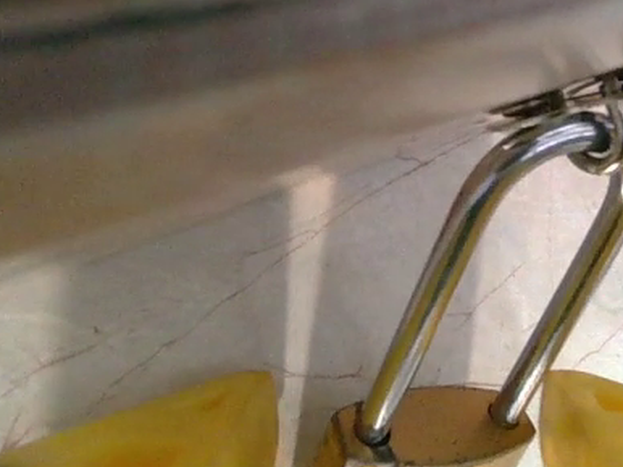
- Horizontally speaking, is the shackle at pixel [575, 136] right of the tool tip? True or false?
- True
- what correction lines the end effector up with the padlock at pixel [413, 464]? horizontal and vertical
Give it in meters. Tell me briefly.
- Approximately 0.001 m right and 0.002 m down.
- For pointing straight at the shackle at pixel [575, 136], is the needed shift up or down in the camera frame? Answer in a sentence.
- Camera frame says up.
